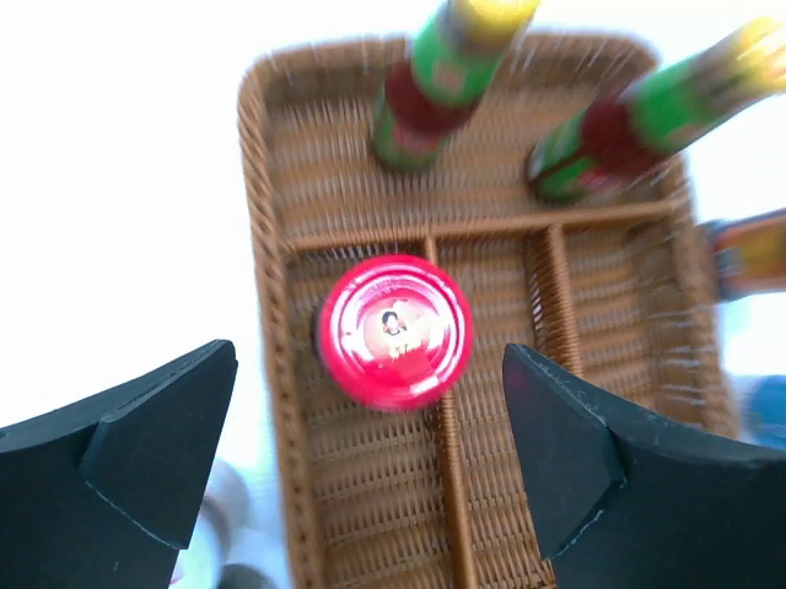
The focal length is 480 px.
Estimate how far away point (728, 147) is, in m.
0.403
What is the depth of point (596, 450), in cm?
8.2
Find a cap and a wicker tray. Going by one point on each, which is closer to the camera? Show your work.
Cap: pixel (394, 322), depth: about 20.4 cm
Wicker tray: pixel (410, 500), depth: about 33.5 cm
Compare the depths: 20.4 < 33.5
Closer to the camera: cap
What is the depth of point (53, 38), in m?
0.324
